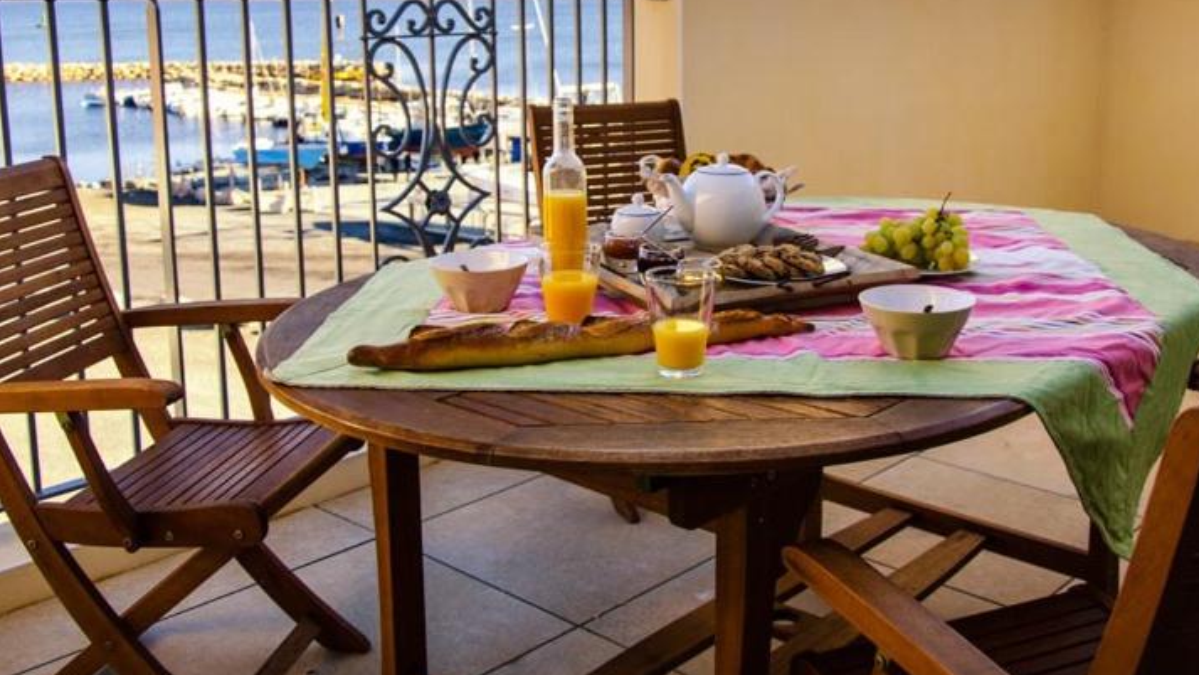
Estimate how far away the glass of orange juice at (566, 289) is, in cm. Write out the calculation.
Endpoints: (583, 246), (583, 322)
Actual span ≈ 11.1 cm
Span in pixels = 322 − 246 = 76 px
Focal length ≈ 1180 px
Distance = focal length × actual span / span in pixels = 1180 × 11.1 / 76 = 172.3 cm
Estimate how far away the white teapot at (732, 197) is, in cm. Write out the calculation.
Endpoints: (663, 184), (785, 184)
Actual span ≈ 21.2 cm
Span in pixels = 785 − 663 = 122 px
Distance = focal length × actual span / span in pixels = 1180 × 21.2 / 122 = 205.0 cm
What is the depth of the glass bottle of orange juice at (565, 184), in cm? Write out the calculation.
Endpoints: (562, 97), (565, 271)
Actual span ≈ 28.3 cm
Span in pixels = √((565 − 562)² + (271 − 97)²) = 174 px
Distance = focal length × actual span / span in pixels = 1180 × 28.3 / 174 = 191.9 cm
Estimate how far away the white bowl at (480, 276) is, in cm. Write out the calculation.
Endpoints: (431, 263), (529, 263)
Actual span ≈ 15.1 cm
Span in pixels = 529 − 431 = 98 px
Distance = focal length × actual span / span in pixels = 1180 × 15.1 / 98 = 181.8 cm
